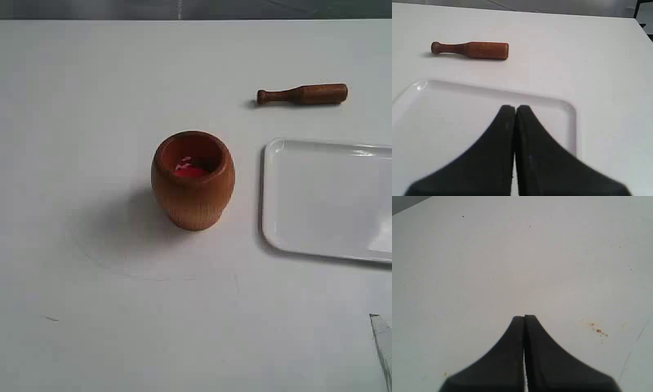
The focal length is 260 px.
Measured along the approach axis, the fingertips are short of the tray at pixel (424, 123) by 20.4 centimetres.
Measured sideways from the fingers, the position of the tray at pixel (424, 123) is 11.8 centimetres left.
